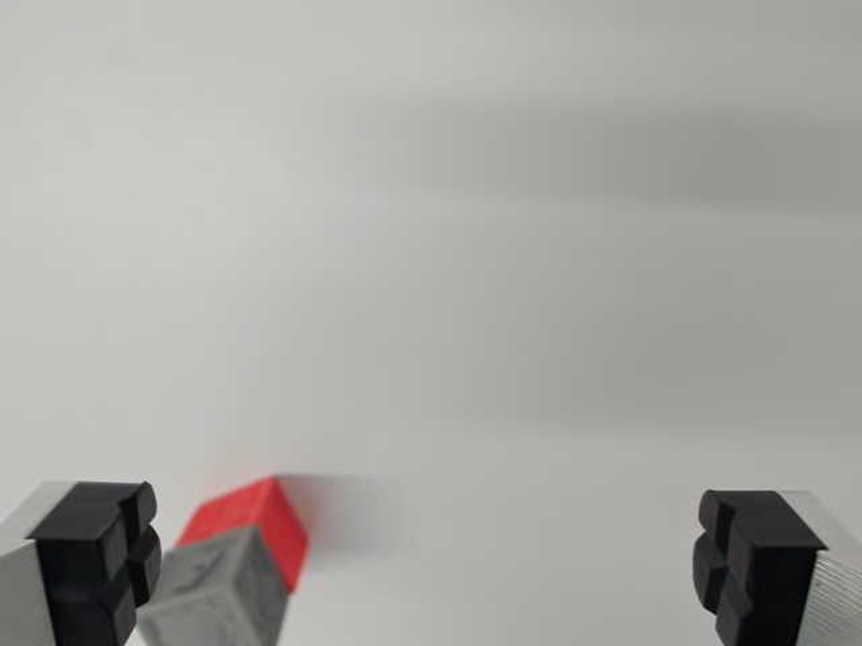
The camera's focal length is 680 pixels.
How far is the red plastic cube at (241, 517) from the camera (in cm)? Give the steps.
Physical span ≈ 6.8 cm
Edge pixels: (205, 503), (306, 544)
Span in pixels = √((306 - 205)² + (544 - 503)²) = 109 px
Depth = focal length × physical span / span in pixels = 680 × 6.8 / 109 = 42.4 cm
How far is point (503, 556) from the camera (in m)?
0.452
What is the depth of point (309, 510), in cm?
43.9
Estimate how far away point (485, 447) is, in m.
0.431
